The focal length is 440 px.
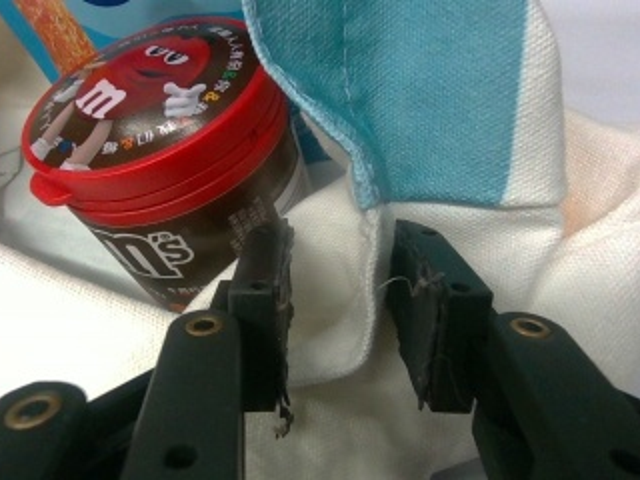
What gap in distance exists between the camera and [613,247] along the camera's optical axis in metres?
0.10

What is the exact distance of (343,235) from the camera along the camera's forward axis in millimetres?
96

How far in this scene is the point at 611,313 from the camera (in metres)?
0.10

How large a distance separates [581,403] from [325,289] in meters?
0.05

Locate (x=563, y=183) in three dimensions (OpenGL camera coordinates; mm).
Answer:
(56, 13, -103)

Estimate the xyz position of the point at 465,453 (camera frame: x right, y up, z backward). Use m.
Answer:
(0.032, -0.047, -0.098)

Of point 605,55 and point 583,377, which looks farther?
point 605,55

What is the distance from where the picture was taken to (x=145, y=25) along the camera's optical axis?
0.412 feet

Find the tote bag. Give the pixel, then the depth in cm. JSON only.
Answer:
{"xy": [575, 301], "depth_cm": 10.3}

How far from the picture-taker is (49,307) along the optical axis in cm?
9.5

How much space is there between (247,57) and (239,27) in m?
0.02

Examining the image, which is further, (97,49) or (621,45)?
(621,45)

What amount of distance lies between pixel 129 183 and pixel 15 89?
199 millimetres

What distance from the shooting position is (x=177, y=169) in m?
0.09

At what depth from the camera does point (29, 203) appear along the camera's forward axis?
208mm

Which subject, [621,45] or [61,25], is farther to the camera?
[621,45]

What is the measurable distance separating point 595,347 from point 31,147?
13.6 centimetres

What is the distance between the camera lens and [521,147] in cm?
9.9
